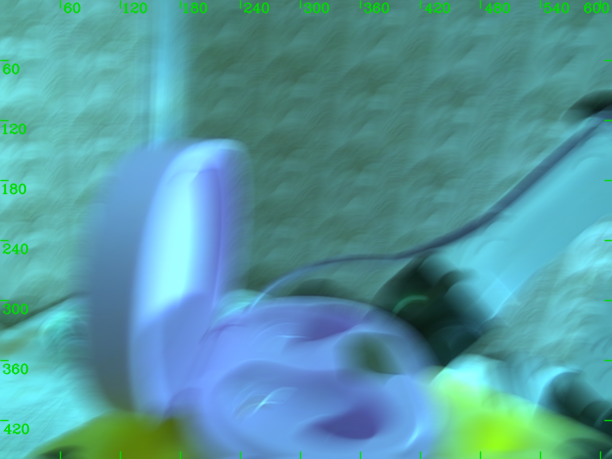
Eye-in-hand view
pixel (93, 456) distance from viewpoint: 6.3 cm.
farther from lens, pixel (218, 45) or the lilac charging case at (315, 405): Pixel (218, 45).
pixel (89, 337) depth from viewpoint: 6.0 cm.
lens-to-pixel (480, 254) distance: 33.0 cm.
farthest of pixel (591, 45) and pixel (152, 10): Pixel (152, 10).
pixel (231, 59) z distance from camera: 79.7 cm.
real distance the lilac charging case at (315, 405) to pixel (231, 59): 81.4 cm.
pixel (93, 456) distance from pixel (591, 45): 77.9 cm.
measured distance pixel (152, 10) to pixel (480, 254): 75.1 cm.
